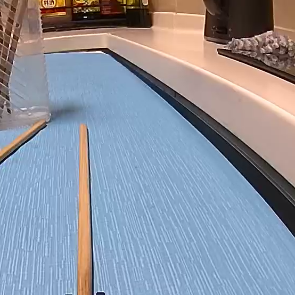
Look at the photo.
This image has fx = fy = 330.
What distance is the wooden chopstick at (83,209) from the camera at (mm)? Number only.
182

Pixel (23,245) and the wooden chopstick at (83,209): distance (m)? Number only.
0.042

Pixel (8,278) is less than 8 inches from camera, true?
Yep.

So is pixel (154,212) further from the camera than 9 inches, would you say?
Nope.

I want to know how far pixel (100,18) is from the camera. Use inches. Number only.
45.1

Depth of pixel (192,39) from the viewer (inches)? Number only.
26.7

